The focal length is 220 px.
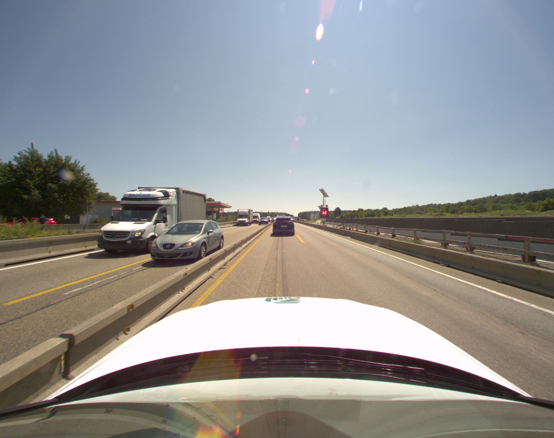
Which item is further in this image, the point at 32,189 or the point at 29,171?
the point at 29,171

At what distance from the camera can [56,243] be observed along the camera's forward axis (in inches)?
345

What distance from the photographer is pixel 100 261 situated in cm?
776

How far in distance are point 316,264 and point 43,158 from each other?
3387cm

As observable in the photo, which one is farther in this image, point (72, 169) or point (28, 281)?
point (72, 169)

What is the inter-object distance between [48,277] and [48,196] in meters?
27.3

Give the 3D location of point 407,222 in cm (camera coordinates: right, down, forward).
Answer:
(3825, 92, 6298)

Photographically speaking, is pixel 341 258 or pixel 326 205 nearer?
pixel 341 258

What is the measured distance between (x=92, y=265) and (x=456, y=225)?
188 ft

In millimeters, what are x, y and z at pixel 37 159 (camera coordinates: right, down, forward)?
(-26876, -6584, 24659)

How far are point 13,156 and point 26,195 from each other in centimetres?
642

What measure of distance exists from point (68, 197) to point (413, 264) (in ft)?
115

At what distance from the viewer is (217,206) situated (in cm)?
6399

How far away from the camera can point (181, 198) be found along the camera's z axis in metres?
12.2

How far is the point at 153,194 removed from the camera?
1078cm

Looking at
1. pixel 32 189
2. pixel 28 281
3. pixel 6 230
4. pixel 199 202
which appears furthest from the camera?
pixel 32 189

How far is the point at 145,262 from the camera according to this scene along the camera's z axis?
7.56 meters

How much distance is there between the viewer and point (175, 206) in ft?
38.5

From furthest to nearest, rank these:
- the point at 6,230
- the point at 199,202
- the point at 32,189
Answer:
1. the point at 32,189
2. the point at 6,230
3. the point at 199,202

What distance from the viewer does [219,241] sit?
10127mm

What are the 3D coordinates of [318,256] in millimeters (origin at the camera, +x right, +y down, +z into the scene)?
(1558, 1382, 8086)

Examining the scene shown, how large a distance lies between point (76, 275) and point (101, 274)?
0.71 meters

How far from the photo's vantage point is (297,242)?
41.3 ft
